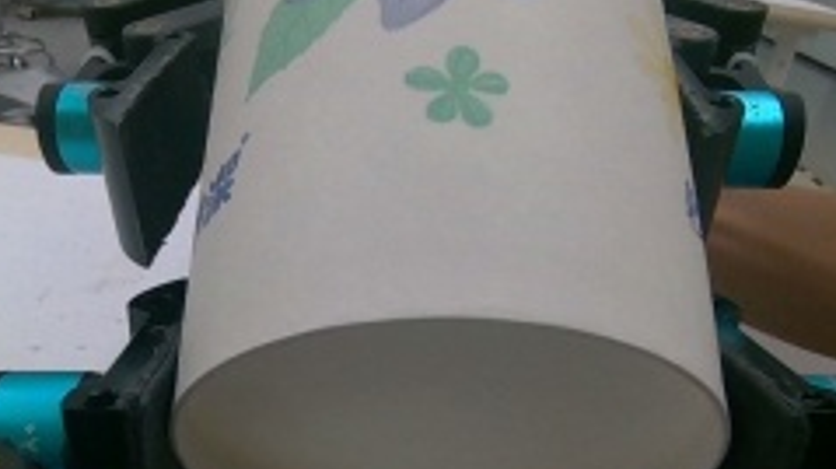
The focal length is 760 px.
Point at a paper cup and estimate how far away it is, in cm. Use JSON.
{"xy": [452, 386], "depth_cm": 7.2}
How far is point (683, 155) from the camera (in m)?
0.084
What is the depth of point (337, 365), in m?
0.070
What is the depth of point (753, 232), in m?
0.285
